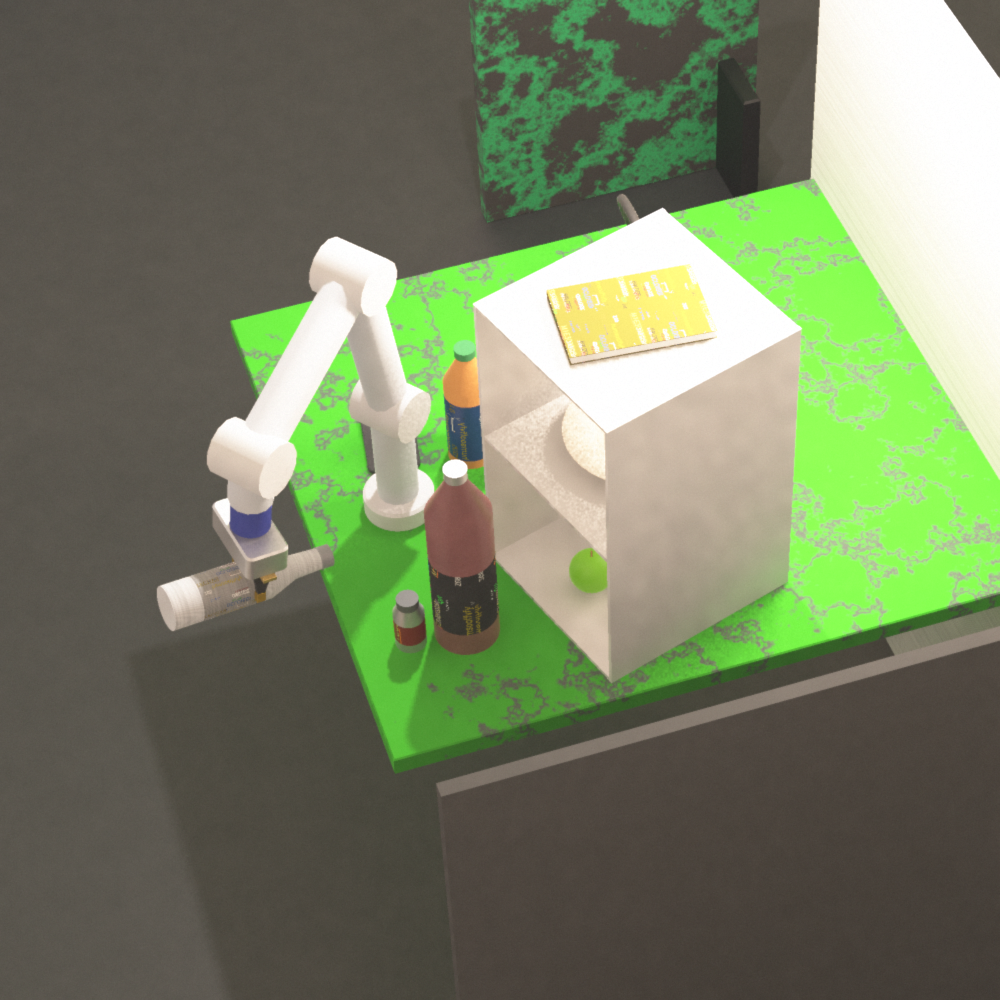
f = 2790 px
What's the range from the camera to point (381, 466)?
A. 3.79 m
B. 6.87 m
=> A.
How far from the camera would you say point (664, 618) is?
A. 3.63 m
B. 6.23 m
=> A.
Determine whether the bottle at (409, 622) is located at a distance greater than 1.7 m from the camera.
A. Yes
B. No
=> A.
